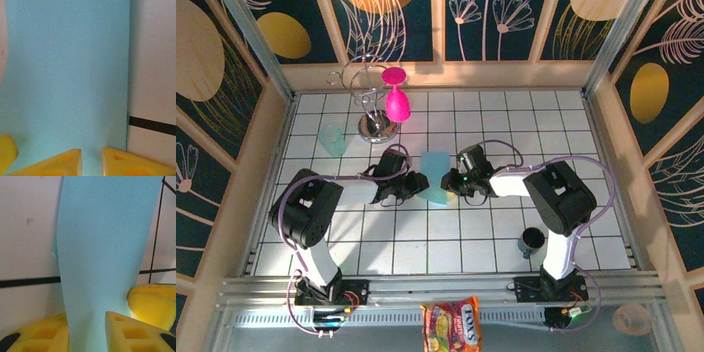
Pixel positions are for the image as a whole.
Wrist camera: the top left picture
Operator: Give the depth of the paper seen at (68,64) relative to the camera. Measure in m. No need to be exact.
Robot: Around 0.10 m.
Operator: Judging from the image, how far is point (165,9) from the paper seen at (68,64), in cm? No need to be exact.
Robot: Around 5 cm.
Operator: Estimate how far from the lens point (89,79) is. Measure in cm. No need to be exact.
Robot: Around 9 cm.
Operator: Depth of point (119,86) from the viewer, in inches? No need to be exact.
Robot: Around 3 in.
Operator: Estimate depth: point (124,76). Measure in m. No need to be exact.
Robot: Around 0.08 m.
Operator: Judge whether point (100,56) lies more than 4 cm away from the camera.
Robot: Yes.
